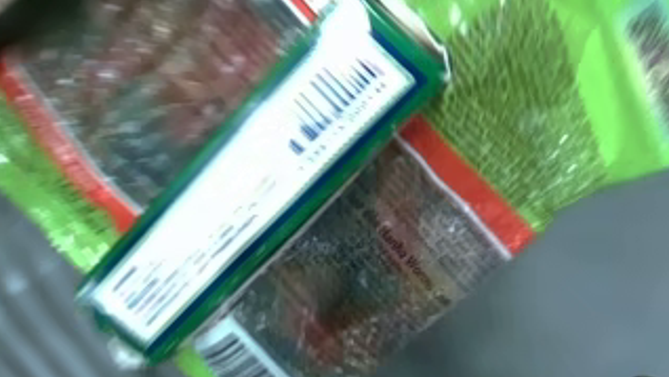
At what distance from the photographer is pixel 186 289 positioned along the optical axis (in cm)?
14.7

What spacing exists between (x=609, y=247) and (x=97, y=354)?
15.3 cm

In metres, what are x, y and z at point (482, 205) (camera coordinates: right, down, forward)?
(0.037, 0.004, 0.177)

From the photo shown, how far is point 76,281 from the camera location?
203 mm

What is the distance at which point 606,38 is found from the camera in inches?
6.68

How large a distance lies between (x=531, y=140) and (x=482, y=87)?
1.9 cm

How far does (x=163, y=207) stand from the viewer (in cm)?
14.4

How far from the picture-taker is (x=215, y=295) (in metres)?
0.149

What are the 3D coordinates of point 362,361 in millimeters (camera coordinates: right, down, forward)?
(7, 48, 191)

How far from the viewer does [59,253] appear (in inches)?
7.94

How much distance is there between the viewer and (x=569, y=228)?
0.194 metres

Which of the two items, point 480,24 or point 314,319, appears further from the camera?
point 314,319

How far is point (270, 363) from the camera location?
7.35 inches

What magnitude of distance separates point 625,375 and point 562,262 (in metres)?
0.039

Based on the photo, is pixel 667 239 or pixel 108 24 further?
pixel 667 239

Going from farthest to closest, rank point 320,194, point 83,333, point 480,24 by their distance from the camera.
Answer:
point 83,333, point 480,24, point 320,194

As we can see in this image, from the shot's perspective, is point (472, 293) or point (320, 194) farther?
point (472, 293)

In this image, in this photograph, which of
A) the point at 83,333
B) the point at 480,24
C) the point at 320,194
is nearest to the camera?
the point at 320,194

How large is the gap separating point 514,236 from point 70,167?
0.387 ft

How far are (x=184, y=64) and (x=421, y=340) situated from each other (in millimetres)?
102

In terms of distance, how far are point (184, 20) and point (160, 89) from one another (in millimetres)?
18

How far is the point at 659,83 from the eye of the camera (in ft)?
0.576

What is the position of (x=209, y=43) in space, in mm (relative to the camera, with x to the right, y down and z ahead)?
(-31, -36, 165)
